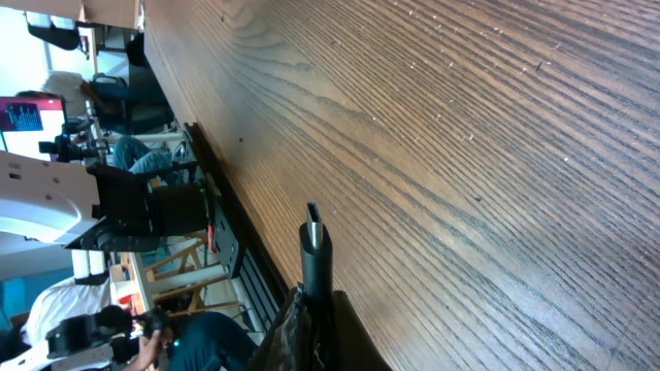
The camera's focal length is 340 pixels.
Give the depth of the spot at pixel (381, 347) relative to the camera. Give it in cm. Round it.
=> About 24 cm.
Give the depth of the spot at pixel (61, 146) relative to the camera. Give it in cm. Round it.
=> About 210 cm.
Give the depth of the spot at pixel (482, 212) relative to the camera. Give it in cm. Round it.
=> About 17 cm.
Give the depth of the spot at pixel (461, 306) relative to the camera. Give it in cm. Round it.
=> About 18 cm.
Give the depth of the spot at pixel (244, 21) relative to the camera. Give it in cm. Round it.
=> About 35 cm.
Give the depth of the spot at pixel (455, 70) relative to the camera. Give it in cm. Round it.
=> About 17 cm.
